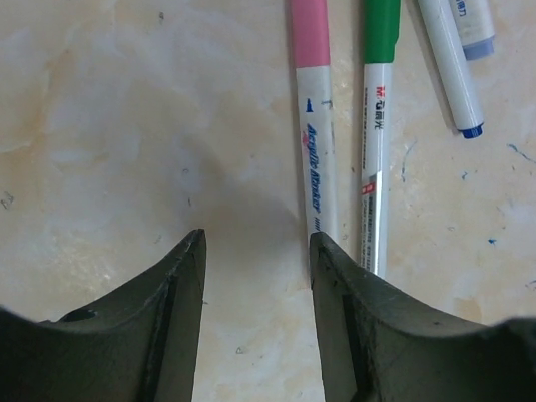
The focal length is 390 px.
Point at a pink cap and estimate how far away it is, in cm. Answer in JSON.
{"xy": [309, 10], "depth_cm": 13.2}
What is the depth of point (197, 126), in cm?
14.5
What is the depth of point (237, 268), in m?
0.163
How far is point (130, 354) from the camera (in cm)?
6.3
